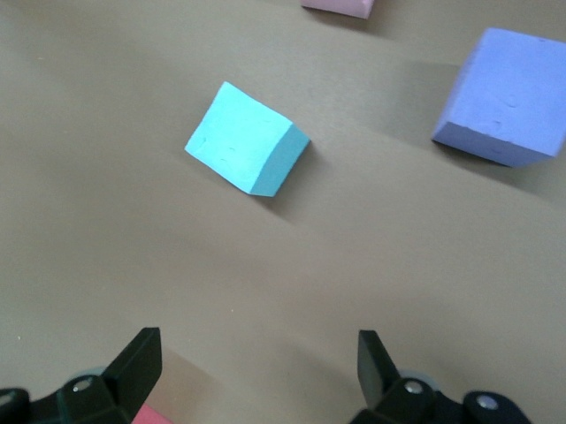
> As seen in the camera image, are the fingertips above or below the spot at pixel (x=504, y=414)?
Above
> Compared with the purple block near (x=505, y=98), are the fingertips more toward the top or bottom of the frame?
Bottom
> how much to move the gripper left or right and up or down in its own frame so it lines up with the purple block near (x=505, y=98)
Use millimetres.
right: 141 and up: 123
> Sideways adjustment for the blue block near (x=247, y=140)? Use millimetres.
left: 16
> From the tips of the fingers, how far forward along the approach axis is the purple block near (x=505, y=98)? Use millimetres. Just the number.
49
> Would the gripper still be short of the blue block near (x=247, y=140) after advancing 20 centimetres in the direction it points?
No
